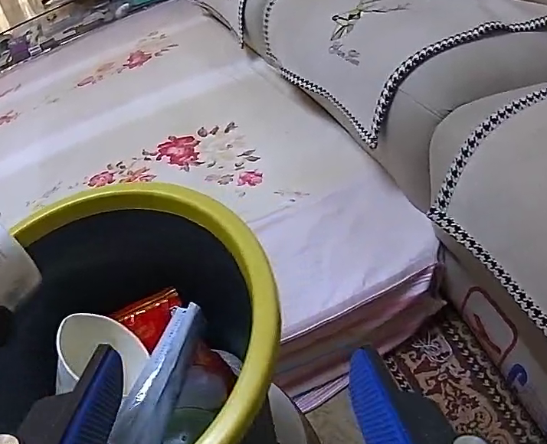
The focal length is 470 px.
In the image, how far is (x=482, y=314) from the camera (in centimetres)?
76.9

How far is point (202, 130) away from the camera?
3.967 feet

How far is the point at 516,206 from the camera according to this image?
1.825ft

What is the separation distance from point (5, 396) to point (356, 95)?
771 millimetres

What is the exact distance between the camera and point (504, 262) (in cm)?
58.0

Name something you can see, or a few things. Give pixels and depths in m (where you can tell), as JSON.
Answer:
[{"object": "paper cup", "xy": [86, 343]}, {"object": "floral mat", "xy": [201, 151], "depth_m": 1.140}, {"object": "blue-white pack", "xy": [163, 381], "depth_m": 0.282}, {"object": "red packet", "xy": [155, 312]}]

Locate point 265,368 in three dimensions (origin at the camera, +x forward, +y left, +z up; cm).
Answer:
(20.3, 0.3, -6.5)

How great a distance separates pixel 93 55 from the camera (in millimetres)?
1807

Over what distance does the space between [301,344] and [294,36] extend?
2.300ft

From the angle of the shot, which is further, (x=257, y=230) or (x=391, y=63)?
(x=257, y=230)

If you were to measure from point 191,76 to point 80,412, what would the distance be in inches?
57.88

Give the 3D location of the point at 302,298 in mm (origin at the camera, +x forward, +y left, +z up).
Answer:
(774, -48, -127)

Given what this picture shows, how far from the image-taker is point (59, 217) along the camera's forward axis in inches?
12.15

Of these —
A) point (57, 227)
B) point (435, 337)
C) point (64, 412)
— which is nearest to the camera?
point (64, 412)

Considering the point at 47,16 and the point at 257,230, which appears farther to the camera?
the point at 47,16

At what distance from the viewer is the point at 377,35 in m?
0.835

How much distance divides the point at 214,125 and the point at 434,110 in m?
0.648

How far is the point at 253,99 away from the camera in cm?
127.1
